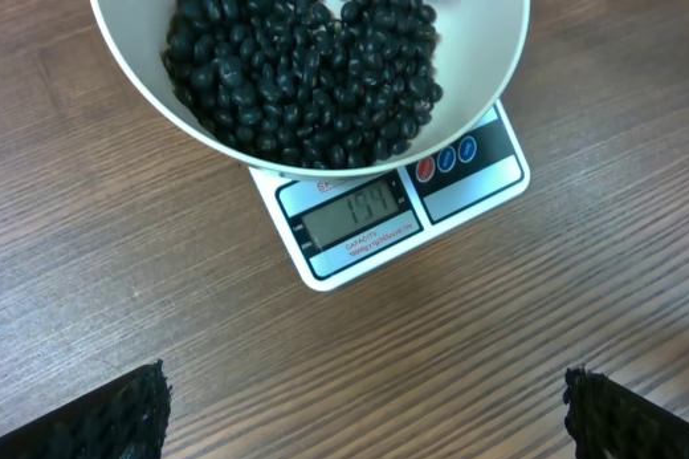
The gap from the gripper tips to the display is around 15.6cm.
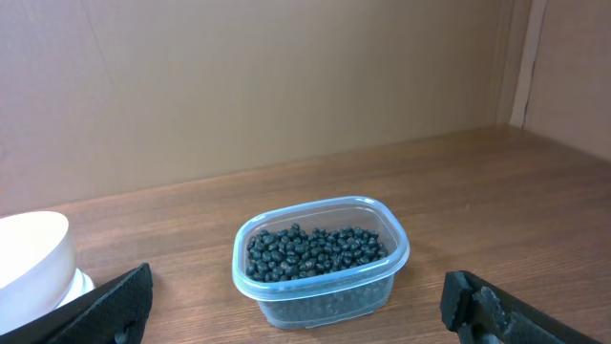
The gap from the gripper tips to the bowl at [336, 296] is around 18.4cm.
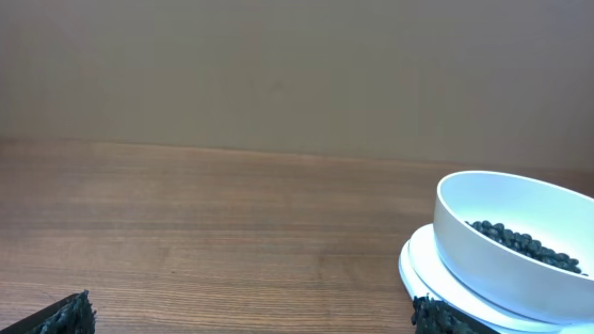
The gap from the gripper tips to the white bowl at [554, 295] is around 25.5cm.
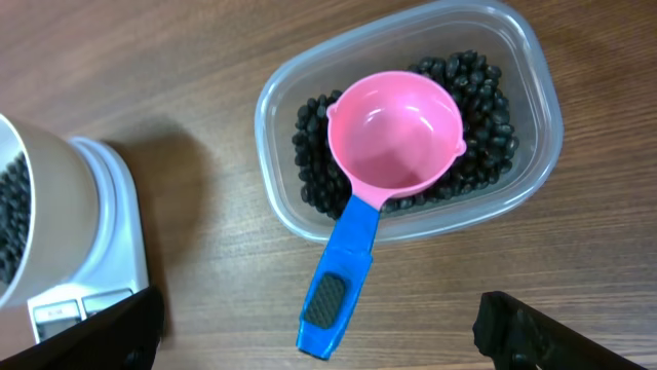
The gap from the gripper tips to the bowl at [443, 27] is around 16.6cm.
